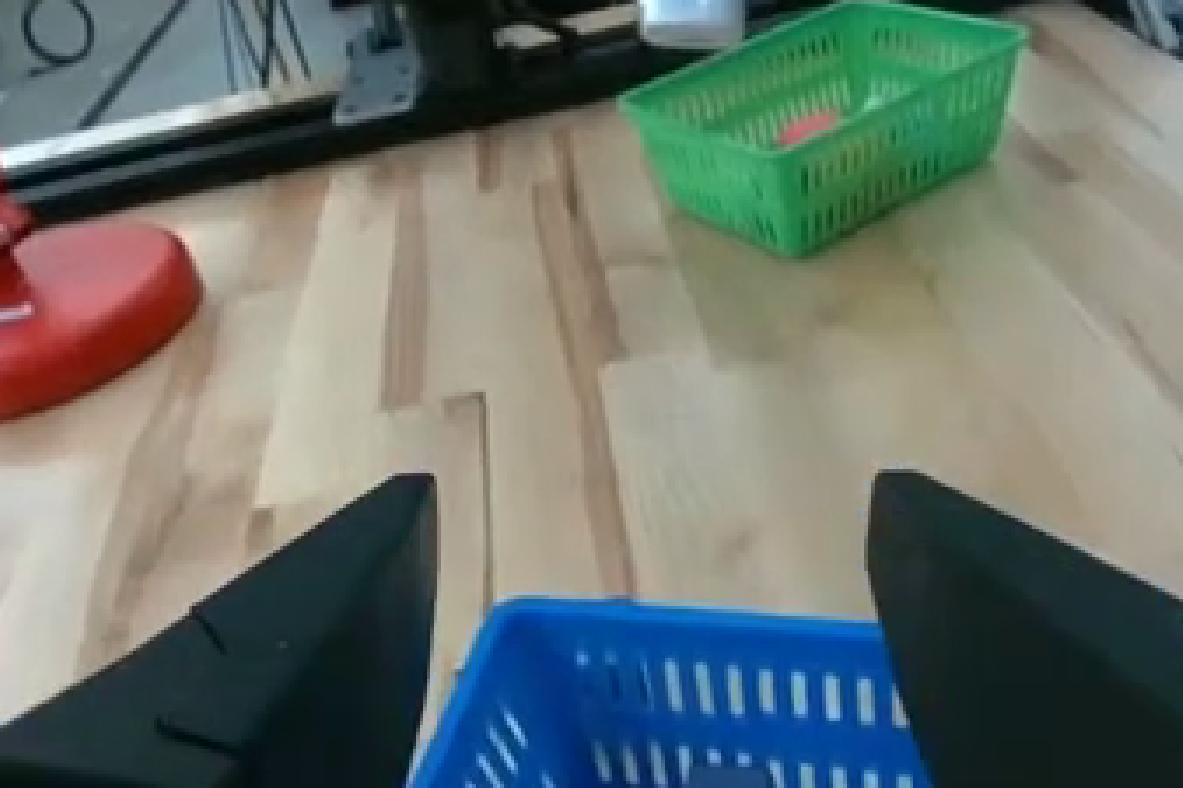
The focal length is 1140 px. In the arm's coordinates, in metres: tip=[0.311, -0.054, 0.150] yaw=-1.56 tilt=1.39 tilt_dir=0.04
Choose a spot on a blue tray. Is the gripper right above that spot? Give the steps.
Blue tray: at (614, 691)
Going straight down, the gripper lands: below the picture
Offset right in the picture ≈ -0.025 m
Offset up in the picture ≈ 0.095 m
Picture right, in the arm's axes = (cos(yaw), sin(yaw)) = (cos(-1.56), sin(-1.56)) = (0.011, -1.000)
Picture up, in the arm's axes = (-sin(yaw), cos(yaw)) = (1.000, 0.011)
Move = offset right × picture right + offset up × picture up = -0.025 × (0.011, -1.000) + 0.095 × (1.000, 0.011) = (0.095, 0.026) m
Target = tip + move = (0.311, -0.054) + (0.095, 0.026) = (0.406, -0.028) m
Length of the move = √(0.095² + 0.026²) = 0.098 m
Lined up (within 0.02 m)? 0.098 ≥ 0.02, so no
